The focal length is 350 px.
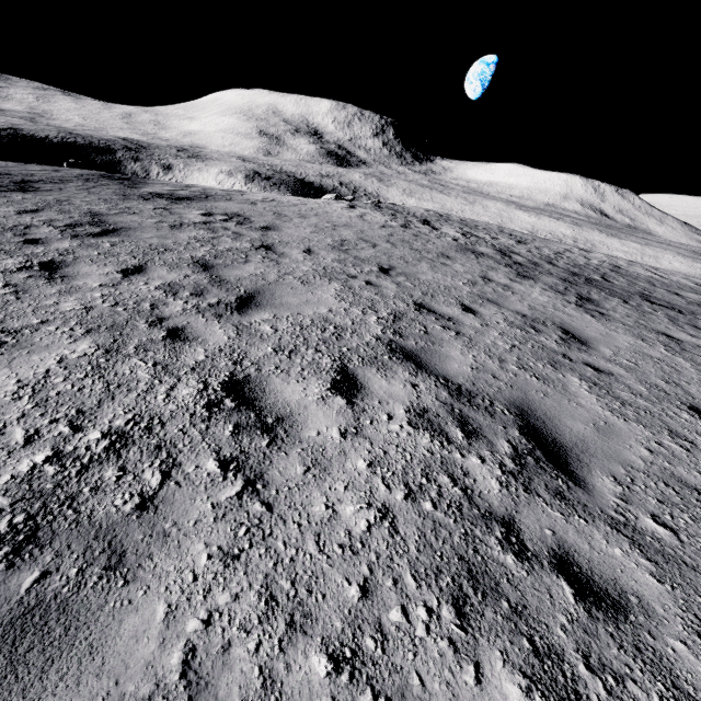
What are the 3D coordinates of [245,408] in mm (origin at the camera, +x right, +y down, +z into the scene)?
(-893, 491, 2992)

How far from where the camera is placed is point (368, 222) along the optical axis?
15141 mm

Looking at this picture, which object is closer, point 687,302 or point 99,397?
point 99,397

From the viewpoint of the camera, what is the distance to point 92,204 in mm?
8898

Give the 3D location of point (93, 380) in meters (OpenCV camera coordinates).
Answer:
(-2.19, 0.26, 2.99)

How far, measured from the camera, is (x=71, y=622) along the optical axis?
1.51 m

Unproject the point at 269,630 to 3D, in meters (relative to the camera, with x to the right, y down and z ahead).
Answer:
(-0.37, 1.29, 1.61)

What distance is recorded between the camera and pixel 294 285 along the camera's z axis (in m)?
6.19

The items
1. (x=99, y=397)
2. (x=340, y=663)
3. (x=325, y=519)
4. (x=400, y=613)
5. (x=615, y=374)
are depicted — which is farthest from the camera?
(x=615, y=374)

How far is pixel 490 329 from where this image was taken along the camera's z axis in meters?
5.99

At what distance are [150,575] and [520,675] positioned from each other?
1.82m

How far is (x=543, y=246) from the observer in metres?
19.3

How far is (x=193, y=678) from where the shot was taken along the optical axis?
4.66 ft

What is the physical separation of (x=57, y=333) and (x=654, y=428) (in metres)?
6.50

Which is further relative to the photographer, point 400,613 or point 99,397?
point 99,397

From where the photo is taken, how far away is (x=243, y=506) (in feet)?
7.06

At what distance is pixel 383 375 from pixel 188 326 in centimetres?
236

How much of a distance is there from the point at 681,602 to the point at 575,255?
65.6ft

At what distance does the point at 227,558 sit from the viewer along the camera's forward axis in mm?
1865

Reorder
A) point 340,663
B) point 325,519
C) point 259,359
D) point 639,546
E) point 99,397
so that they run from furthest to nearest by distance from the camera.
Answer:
point 259,359 > point 99,397 > point 639,546 > point 325,519 > point 340,663

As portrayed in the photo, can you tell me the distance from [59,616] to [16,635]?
0.44 ft

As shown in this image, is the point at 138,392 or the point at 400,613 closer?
the point at 400,613

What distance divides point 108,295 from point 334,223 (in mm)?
9885
